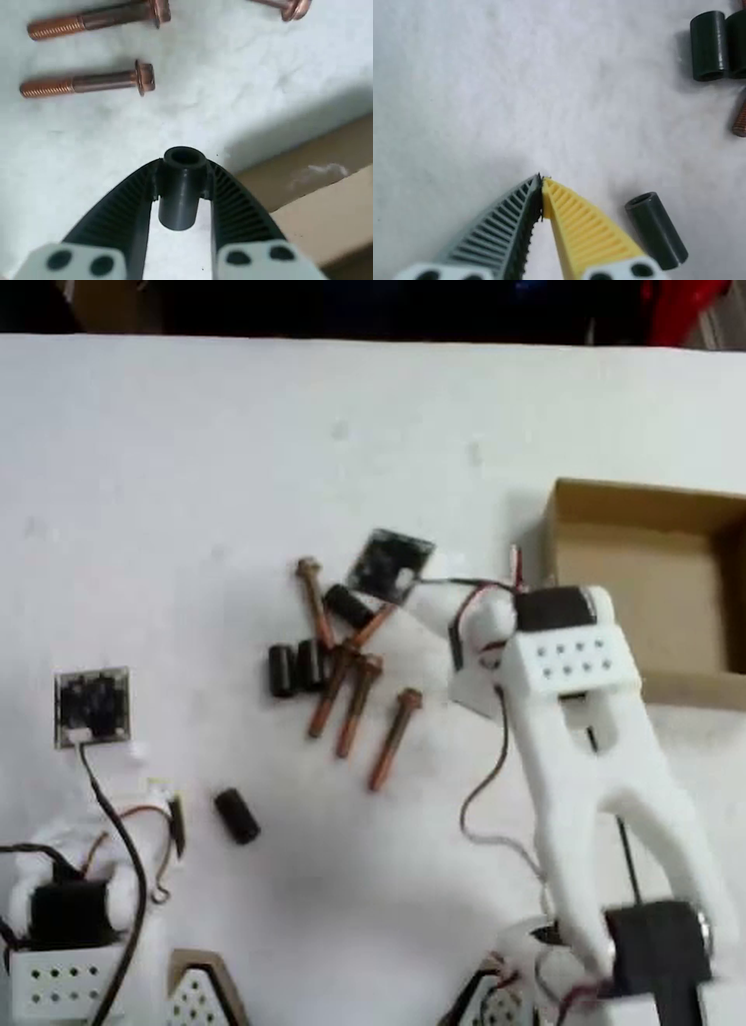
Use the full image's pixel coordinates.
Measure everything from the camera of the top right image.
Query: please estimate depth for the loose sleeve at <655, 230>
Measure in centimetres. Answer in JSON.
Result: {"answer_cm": 12.8}
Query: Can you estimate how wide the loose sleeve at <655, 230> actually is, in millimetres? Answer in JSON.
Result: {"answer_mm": 18}
